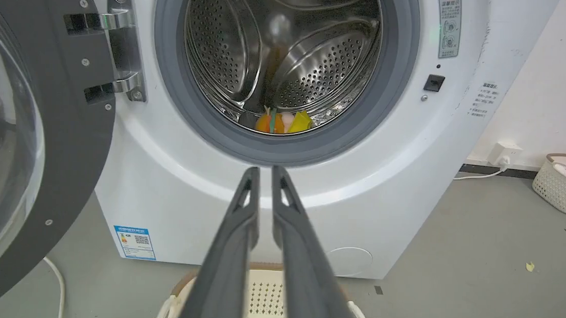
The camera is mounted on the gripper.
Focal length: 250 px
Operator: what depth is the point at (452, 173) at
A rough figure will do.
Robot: approximately 41 centimetres
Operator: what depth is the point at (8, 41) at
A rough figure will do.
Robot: approximately 19 centimetres
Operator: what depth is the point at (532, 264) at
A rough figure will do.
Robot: approximately 73 centimetres
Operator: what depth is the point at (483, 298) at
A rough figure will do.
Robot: approximately 62 centimetres
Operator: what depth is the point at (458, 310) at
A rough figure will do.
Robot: approximately 59 centimetres
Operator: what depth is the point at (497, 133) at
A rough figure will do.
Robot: approximately 100 centimetres
